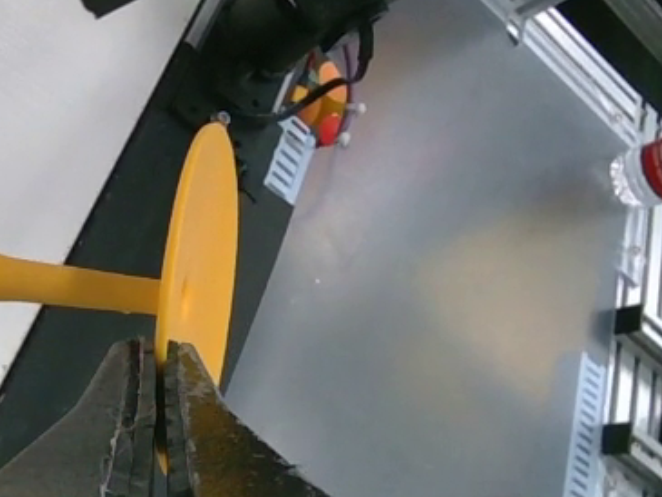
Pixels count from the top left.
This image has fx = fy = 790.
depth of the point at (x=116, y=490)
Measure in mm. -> The point at (x=116, y=490) sits about 77 millimetres away.
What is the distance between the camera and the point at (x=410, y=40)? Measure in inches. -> Around 28.9 inches.
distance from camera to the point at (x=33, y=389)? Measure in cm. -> 41.2 centimetres.
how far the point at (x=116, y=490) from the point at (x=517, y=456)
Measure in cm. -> 64.3 centimetres or so.
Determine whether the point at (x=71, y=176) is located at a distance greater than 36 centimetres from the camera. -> yes
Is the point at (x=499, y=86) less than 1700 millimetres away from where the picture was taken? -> yes
